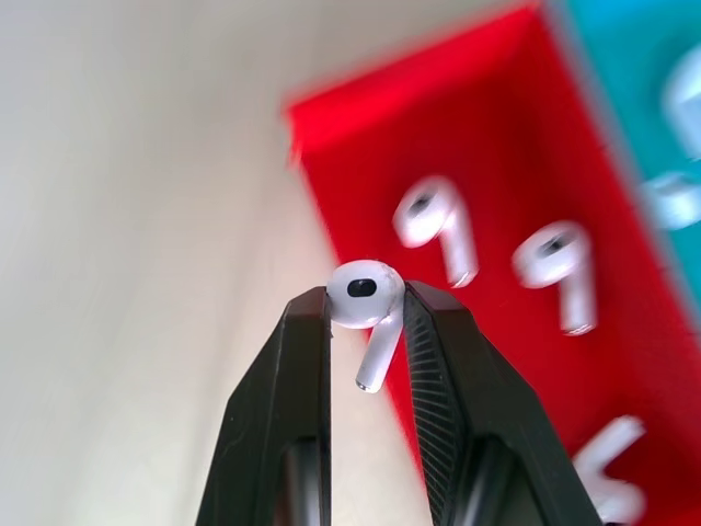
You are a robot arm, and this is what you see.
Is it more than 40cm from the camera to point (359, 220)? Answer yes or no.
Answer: no
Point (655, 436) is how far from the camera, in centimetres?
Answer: around 14.6cm
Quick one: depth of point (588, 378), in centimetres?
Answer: around 15.2cm
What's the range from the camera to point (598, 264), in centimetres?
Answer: around 15.2cm
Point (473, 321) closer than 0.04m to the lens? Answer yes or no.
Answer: no
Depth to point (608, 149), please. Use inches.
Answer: around 5.2in
